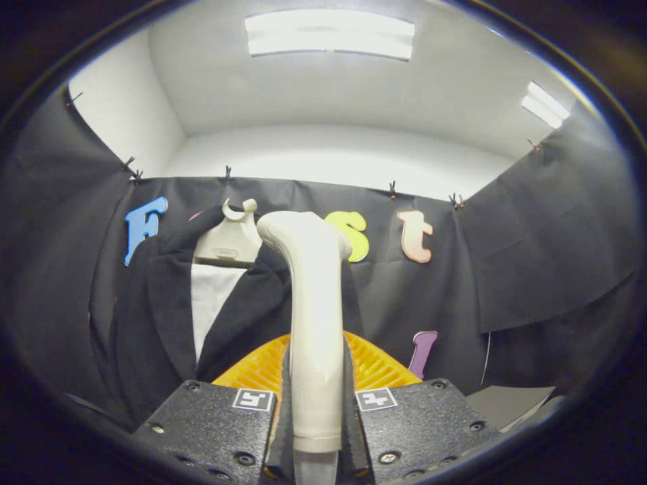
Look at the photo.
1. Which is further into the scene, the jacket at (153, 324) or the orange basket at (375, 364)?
The jacket.
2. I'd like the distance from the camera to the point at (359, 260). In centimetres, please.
83.5 centimetres.
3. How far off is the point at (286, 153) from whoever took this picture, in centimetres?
133.0 centimetres.
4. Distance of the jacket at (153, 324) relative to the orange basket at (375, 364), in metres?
0.312 metres.
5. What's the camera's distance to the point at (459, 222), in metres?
0.972 metres.
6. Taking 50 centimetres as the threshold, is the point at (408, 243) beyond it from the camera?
Yep.
